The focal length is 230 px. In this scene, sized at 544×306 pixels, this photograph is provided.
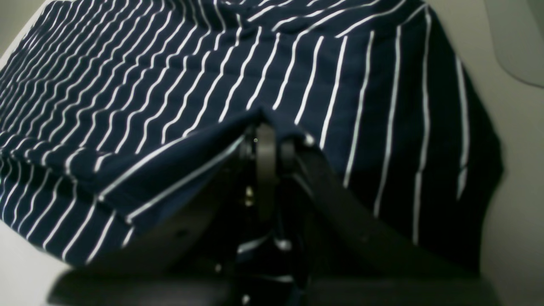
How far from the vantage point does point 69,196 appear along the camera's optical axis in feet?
0.77

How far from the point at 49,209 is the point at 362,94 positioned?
13.03 inches

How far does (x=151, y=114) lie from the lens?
26.3 centimetres

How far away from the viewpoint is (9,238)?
229 mm

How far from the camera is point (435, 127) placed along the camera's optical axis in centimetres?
19.5

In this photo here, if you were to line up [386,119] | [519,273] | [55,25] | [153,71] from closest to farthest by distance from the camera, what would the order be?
[519,273] < [386,119] < [153,71] < [55,25]

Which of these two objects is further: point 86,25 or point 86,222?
point 86,25

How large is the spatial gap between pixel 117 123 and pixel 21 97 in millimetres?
208

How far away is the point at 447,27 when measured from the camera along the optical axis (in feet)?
0.79

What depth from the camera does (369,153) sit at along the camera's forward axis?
196 mm

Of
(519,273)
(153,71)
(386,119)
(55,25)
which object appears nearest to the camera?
(519,273)

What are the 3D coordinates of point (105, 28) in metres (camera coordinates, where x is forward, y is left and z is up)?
(0.364, 0.263, 0.198)

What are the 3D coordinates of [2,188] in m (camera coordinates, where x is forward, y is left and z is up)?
(0.262, 0.311, -0.041)

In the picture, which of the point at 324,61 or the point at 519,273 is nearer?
the point at 519,273

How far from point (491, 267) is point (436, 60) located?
0.592 feet

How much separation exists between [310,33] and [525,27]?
0.700 ft

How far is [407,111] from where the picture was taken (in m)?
0.21

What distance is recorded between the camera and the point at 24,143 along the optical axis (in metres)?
0.28

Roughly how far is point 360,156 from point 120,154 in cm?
23.6

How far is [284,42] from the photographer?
10.81 inches

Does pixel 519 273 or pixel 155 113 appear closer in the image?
pixel 519 273

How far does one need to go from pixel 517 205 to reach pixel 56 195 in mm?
404

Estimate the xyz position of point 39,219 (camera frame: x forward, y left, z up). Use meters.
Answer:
(0.229, 0.233, -0.067)
